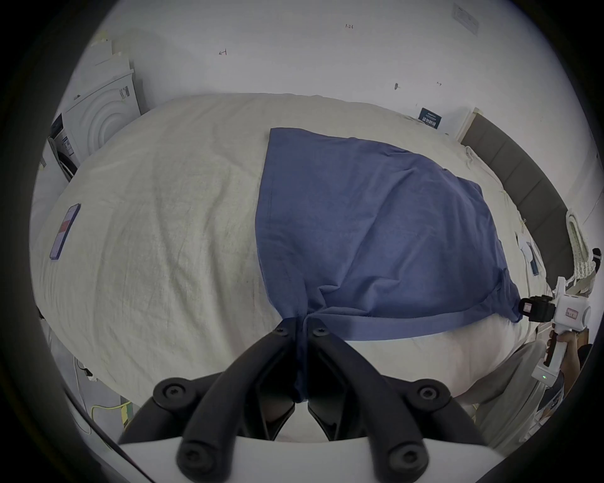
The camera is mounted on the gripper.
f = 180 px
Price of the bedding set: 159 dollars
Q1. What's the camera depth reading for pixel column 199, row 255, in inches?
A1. 7.9 inches

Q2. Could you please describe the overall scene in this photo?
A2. A wide-angle view shows a bed with a pale cover and a blue cloth spread out on it. A black gripper in the foreground holds one corner of the cloth, while another gripping device, with a person's hand nearby, is at another corner on the right. A grey headboard and white walls are visible around the bed.

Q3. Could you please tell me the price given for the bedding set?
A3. The bedding set is priced at 159 dollars.

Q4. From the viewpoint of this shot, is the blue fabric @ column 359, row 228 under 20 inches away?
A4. Yes

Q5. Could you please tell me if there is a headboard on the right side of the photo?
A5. Yes, there is.

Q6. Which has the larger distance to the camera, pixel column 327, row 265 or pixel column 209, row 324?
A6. Pixel column 327, row 265

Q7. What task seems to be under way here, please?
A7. Spreading or folding a cloth

